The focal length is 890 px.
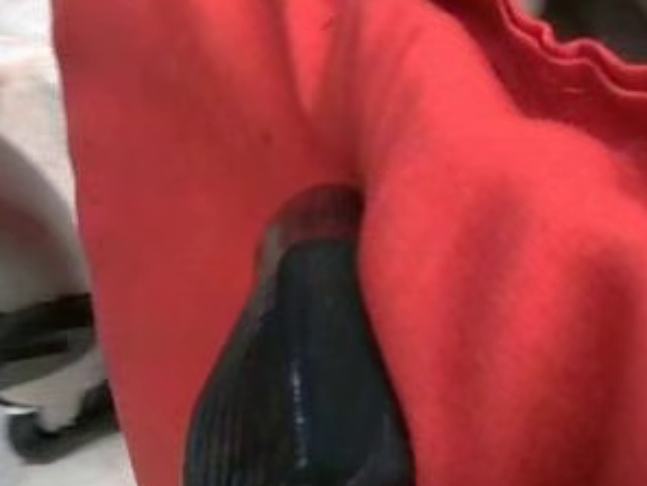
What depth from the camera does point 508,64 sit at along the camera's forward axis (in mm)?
85

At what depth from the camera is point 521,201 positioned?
6.6 centimetres

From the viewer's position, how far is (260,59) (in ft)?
0.367

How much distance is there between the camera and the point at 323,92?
98mm

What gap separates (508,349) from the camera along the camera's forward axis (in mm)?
60

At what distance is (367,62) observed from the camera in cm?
9.0

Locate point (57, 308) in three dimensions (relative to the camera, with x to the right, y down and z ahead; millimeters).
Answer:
(-131, 32, 432)

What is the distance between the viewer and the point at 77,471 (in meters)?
0.757

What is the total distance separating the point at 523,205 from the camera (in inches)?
2.59

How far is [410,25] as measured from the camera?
91 mm
